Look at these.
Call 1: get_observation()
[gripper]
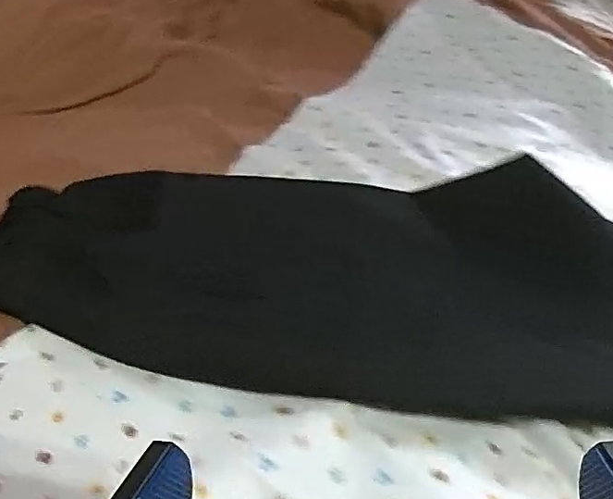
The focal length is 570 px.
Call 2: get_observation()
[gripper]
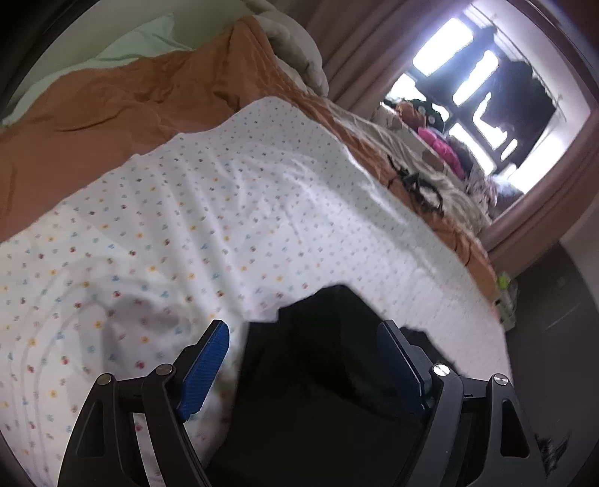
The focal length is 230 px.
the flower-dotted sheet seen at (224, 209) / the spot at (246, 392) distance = 10in
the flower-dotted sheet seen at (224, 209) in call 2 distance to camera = 12in
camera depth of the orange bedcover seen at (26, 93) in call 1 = 18in
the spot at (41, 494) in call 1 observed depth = 8in
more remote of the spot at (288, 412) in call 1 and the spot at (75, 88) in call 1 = the spot at (75, 88) in call 1
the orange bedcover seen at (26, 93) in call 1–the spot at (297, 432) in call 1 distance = 16in
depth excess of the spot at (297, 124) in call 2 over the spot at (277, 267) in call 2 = 8in
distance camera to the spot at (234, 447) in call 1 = 9in
